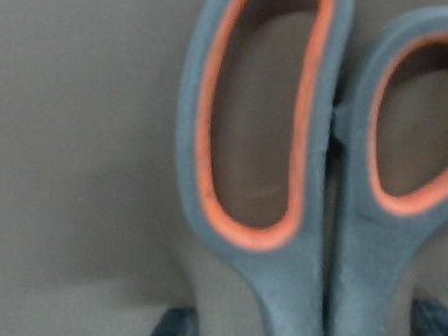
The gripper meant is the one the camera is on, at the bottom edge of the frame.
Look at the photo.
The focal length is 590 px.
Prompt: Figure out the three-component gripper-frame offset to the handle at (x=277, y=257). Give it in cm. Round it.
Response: 1 cm to the left, 3 cm up, 2 cm back

